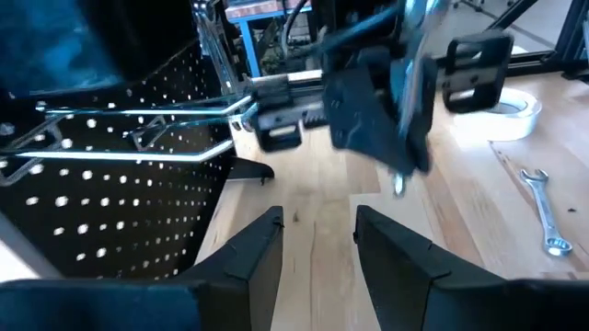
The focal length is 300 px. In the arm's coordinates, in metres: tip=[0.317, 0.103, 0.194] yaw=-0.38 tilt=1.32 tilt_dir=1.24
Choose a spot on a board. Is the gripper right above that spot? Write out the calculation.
Board: pixel (101, 202)
Going straight down, the gripper lands: below the picture
Offset right in the picture ≈ -0.164 m
Offset up in the picture ≈ 0.085 m
Picture right, in the arm's axes = (cos(yaw), sin(yaw)) = (cos(-0.38), sin(-0.38)) = (0.929, -0.371)
Picture up, in the arm's axes = (-sin(yaw), cos(yaw)) = (0.371, 0.929)
Move = offset right · picture right + offset up · picture up = -0.164 · (0.929, -0.371) + 0.085 · (0.371, 0.929) = (-0.121, 0.140) m
Goal = tip + move = (0.317, 0.103) + (-0.121, 0.140) = (0.196, 0.243) m
Distance to move = √((-0.121)² + 0.140²) = 0.185 m
Lined up (within 0.02 m)? 0.185 ≥ 0.02, so no
